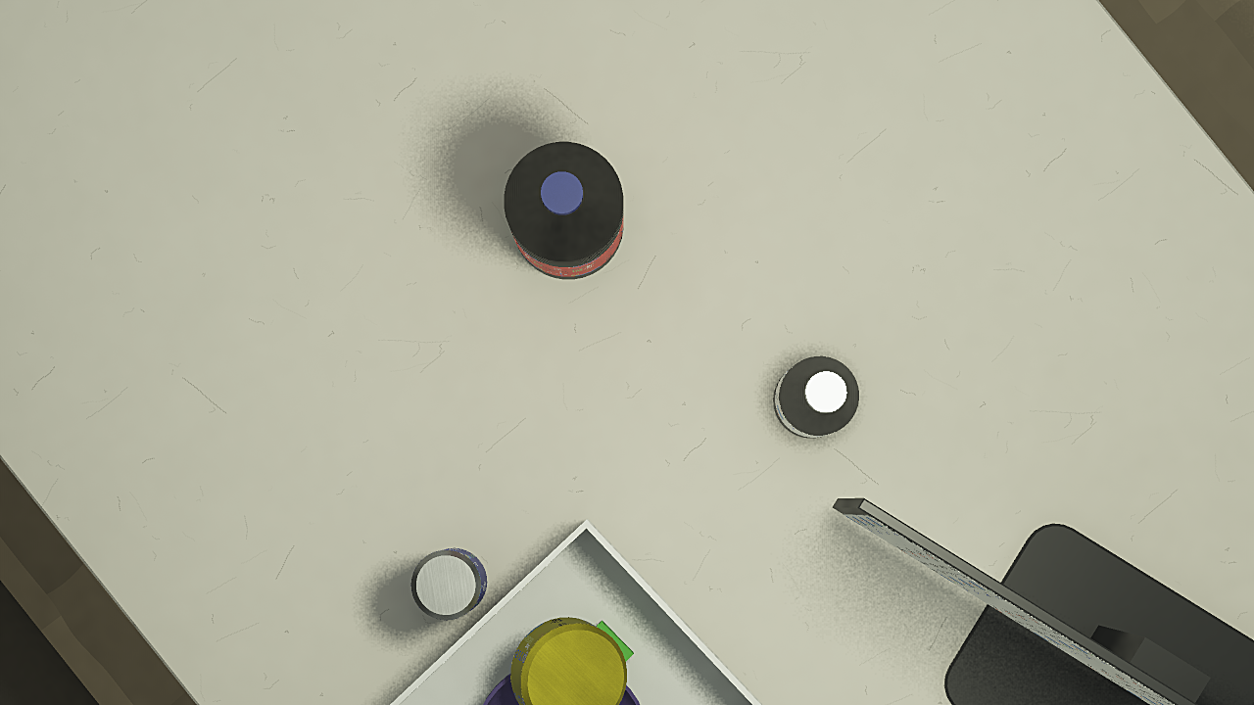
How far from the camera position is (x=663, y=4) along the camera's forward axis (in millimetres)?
3025

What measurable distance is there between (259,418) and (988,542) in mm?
587

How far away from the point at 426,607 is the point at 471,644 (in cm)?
13.8

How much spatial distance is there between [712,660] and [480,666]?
0.215m

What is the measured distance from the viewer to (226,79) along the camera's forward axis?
9.918ft

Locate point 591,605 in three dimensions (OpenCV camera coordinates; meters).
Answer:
(-0.028, 0.200, 3.003)

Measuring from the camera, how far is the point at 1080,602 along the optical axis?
299.7 centimetres

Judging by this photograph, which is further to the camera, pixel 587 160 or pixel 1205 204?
pixel 1205 204

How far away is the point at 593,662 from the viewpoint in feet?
9.471

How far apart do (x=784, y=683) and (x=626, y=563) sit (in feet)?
0.651

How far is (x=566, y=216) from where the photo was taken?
107.55 inches

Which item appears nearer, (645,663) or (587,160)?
(587,160)

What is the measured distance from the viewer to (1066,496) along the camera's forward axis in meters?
3.010

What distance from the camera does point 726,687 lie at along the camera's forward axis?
3001 mm

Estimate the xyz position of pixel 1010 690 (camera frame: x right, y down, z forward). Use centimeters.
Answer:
(30.2, 26.7, 299.4)

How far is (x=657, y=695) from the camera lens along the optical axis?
300.1cm

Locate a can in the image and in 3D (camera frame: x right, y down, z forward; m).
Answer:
(449,584), at (-0.134, 0.175, 2.873)
